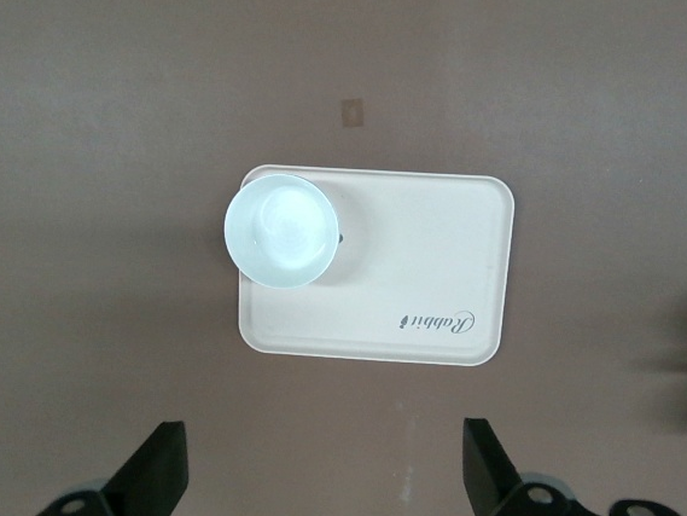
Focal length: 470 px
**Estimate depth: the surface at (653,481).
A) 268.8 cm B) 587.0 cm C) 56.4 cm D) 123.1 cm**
C

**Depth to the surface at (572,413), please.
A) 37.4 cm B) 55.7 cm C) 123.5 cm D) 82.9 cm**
B

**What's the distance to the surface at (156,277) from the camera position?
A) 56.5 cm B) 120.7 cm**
A

